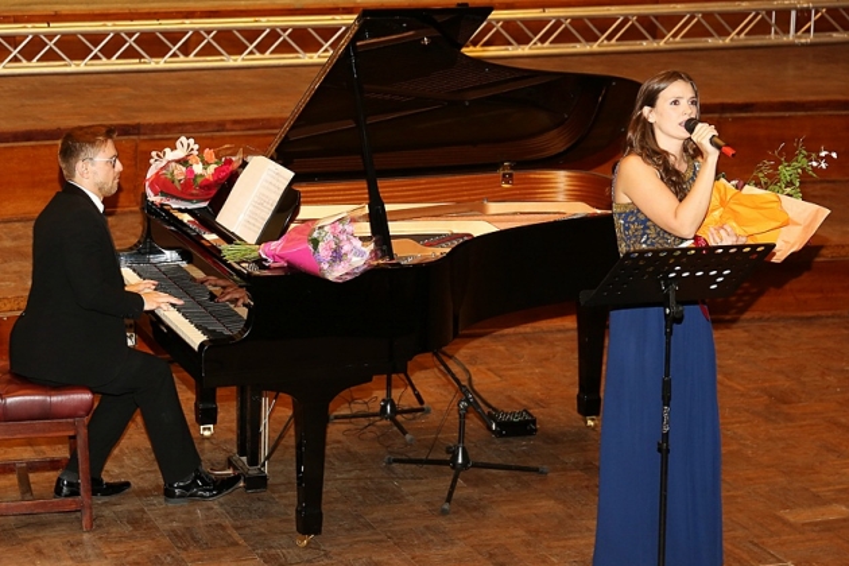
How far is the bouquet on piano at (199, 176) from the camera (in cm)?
512.1
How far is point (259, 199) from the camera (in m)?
4.770
